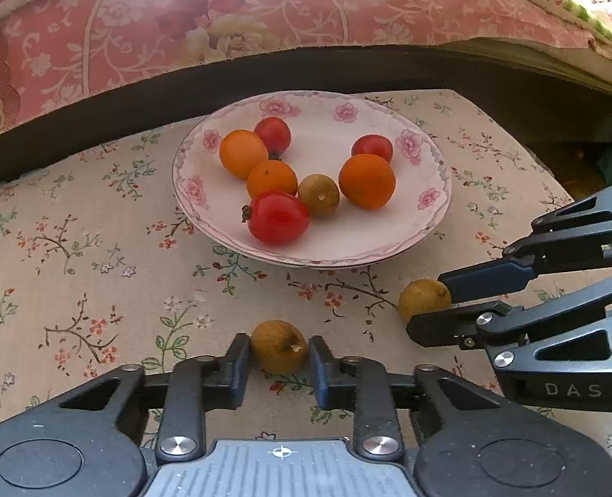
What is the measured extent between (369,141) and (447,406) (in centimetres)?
19.8

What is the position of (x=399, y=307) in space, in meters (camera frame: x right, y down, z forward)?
(0.049, 0.031, 0.175)

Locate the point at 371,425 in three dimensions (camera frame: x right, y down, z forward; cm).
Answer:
(1.5, 3.8, 6.6)

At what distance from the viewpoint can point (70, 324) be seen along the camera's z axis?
0.535 ft

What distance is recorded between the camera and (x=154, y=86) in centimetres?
26.0

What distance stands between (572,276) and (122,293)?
1.032 feet

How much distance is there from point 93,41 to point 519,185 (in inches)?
15.55

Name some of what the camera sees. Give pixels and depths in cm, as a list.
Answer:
- floral plate [420, 226]: 18.5 cm
- pink floral bedspread [145, 38]: 23.2 cm
- flowered cloth [53, 254]: 19.2 cm

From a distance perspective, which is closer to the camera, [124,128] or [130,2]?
[130,2]

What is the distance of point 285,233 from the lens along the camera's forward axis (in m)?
0.19

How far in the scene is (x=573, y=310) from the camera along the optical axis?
90 millimetres

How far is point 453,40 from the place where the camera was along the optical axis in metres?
0.32

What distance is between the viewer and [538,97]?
17.22 inches

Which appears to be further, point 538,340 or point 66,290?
point 66,290

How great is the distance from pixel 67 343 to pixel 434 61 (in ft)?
1.43

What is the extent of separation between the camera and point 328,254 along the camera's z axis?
0.19m

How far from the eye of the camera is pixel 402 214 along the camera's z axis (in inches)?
8.52

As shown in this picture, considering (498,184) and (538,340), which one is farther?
(498,184)
